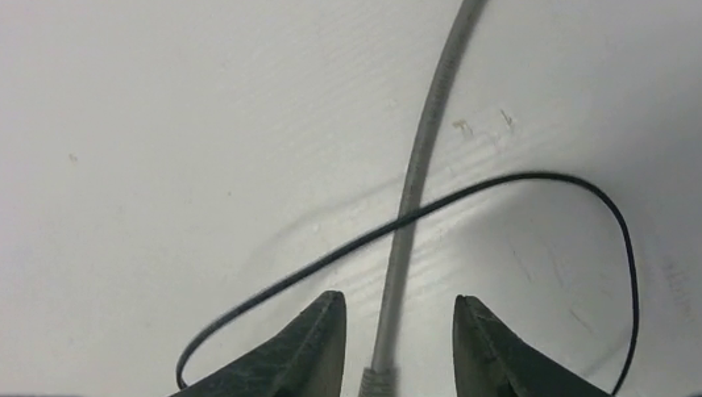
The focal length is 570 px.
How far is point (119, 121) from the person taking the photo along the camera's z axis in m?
0.262

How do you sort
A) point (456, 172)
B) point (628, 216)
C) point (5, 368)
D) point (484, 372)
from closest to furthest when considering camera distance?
point (484, 372) < point (628, 216) < point (456, 172) < point (5, 368)

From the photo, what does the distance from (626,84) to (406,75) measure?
0.245ft

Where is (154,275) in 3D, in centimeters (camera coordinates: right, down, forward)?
(-8.6, 3.5, 26.2)

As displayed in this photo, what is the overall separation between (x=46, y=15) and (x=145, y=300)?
0.440 feet

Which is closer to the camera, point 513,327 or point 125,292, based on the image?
point 513,327

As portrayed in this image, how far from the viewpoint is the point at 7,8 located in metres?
0.281

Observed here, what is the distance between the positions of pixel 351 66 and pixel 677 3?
11.1 cm

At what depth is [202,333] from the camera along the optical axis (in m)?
0.255

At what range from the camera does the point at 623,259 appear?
183 millimetres

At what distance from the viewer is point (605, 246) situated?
0.185 meters

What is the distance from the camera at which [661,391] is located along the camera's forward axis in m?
0.181

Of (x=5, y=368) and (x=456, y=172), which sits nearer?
(x=456, y=172)

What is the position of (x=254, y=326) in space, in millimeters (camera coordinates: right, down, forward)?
(-40, 54, 244)

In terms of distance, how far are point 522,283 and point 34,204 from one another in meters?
0.230

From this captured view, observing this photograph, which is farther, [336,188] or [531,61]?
[336,188]

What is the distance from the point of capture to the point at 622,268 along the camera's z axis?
18.3 cm

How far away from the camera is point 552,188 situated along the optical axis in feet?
0.625

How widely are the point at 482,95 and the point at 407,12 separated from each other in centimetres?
4.0

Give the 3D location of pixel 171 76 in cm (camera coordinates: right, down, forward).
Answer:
(-7.3, -5.0, 24.8)

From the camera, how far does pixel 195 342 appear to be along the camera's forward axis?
257mm

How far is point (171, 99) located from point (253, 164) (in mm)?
47

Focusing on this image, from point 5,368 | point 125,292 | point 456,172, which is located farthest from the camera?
point 5,368
